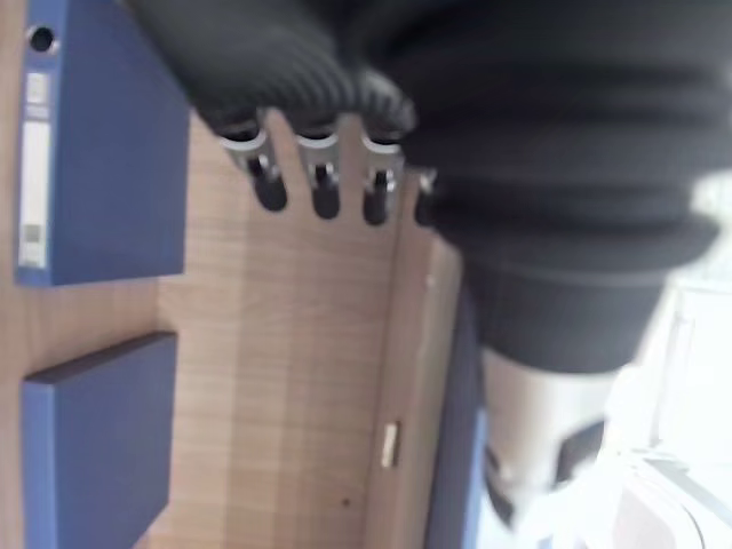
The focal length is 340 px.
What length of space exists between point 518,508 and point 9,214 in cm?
44.4

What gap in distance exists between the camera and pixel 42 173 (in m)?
0.309

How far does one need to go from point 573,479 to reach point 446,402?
9.7 cm

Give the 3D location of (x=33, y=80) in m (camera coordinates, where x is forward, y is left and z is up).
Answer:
(0.300, 0.302, 0.178)

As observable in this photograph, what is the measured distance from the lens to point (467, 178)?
5.0cm

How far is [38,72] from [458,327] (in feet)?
1.372

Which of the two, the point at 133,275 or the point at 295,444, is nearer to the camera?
the point at 133,275

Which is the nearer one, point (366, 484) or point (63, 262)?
point (63, 262)

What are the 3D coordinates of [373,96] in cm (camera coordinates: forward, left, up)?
(6.1, 0.0, 3.3)

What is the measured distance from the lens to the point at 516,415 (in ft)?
0.212

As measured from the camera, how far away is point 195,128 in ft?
1.644

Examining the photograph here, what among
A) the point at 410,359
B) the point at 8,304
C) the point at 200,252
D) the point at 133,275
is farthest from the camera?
the point at 200,252

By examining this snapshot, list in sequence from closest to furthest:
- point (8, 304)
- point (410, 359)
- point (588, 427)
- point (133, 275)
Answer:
point (588, 427) → point (410, 359) → point (8, 304) → point (133, 275)

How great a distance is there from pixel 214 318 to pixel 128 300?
11.2 cm

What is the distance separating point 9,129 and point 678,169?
45.9 centimetres

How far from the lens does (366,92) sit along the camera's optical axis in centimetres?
5.9

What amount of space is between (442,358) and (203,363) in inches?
19.57

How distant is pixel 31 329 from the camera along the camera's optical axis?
1.119 ft

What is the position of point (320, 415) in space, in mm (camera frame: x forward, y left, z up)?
(555, 88, -213)

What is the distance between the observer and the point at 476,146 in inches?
1.81

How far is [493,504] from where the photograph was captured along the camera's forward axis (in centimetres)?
8.5

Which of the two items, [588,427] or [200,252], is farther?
[200,252]

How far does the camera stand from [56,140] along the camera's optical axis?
308 millimetres
